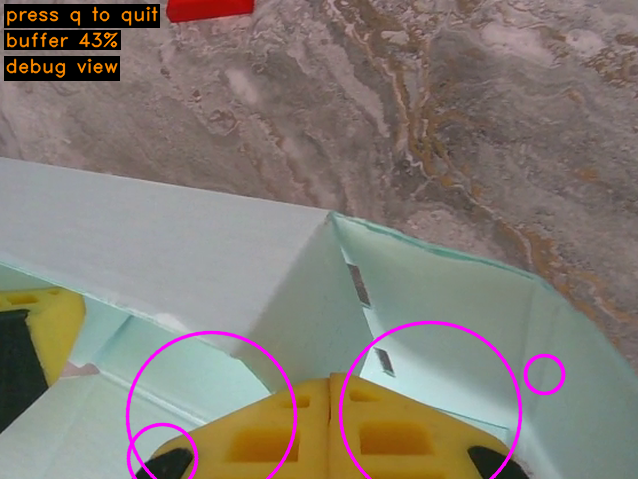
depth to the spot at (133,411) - 20.5 centimeters.
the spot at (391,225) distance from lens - 23.0 centimeters.
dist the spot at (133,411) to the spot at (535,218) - 20.5 centimeters.
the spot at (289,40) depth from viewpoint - 26.9 centimeters.
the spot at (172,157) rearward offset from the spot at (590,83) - 8.3 centimeters.
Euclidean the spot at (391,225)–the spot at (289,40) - 13.2 centimeters.
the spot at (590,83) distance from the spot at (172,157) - 23.8 centimeters.
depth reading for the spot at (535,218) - 20.6 centimeters.
